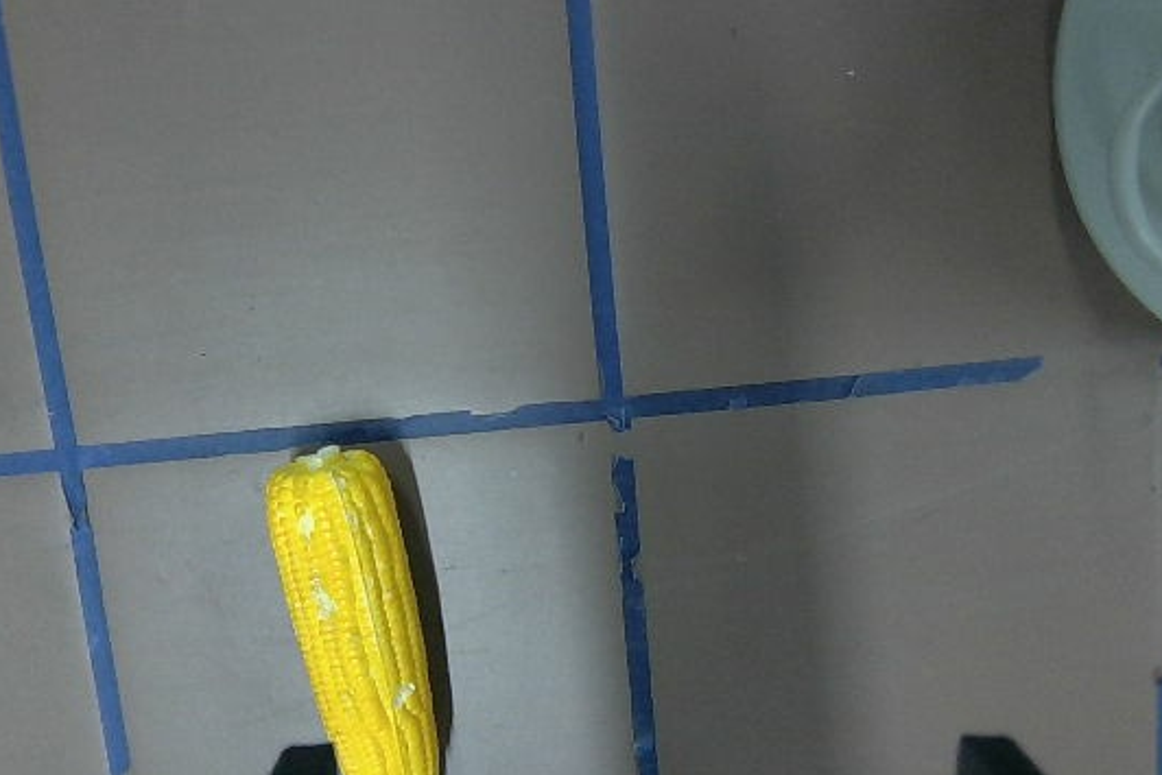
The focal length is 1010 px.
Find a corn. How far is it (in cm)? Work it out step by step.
Pixel: (333, 527)
Opposite edges: (307, 669), (422, 643)
Size in pixels = √((422 - 307)² + (669 - 643)²) = 118 px
Actual size ≈ 4.7 cm
Depth = focal length × actual size / size in pixels = 1010 × 4.7 / 118 = 40.2 cm
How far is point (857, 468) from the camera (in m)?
0.445
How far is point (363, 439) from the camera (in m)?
0.443
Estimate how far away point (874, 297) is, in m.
0.433
